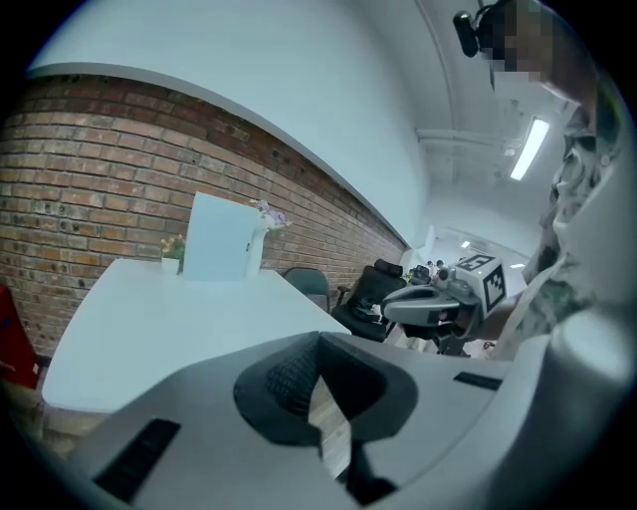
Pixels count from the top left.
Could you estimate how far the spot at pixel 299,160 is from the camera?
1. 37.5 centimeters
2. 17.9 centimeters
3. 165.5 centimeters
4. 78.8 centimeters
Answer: 4. 78.8 centimeters
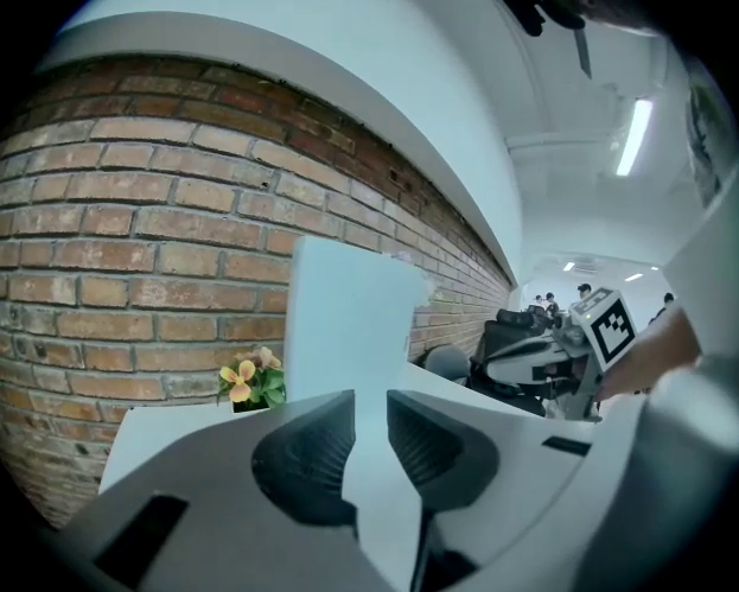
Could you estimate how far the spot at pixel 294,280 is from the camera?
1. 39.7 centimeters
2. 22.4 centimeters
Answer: 2. 22.4 centimeters
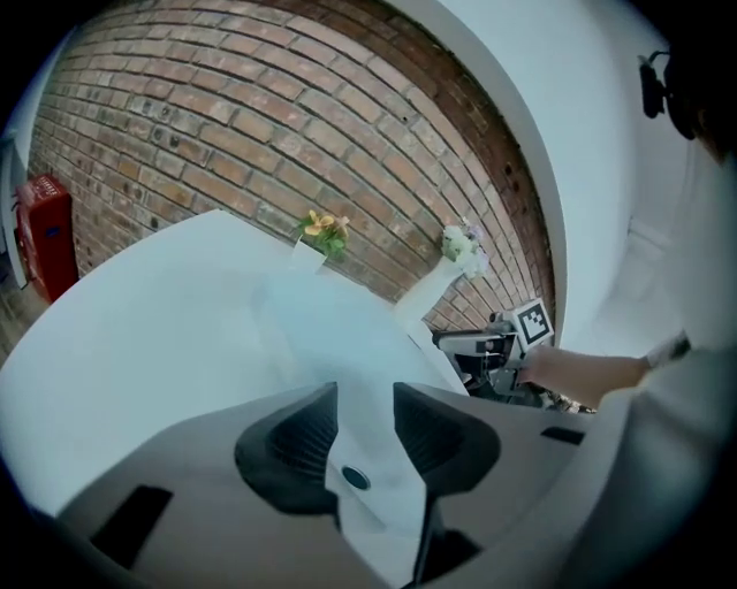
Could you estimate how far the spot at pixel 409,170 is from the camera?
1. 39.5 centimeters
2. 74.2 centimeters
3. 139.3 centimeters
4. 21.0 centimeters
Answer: 1. 39.5 centimeters
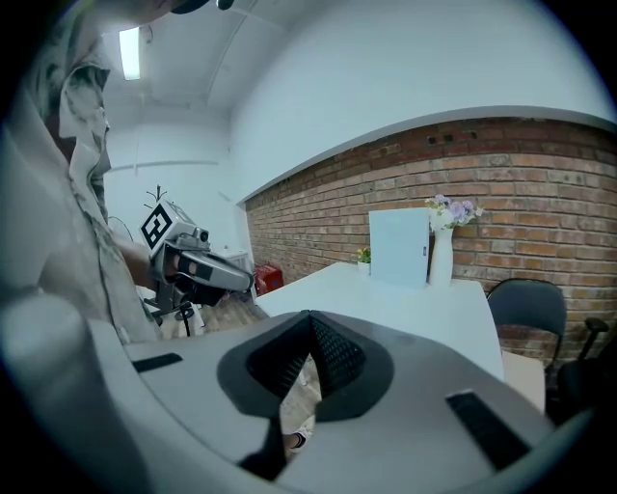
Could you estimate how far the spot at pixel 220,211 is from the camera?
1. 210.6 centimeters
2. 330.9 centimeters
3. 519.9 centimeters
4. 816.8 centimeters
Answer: 1. 210.6 centimeters
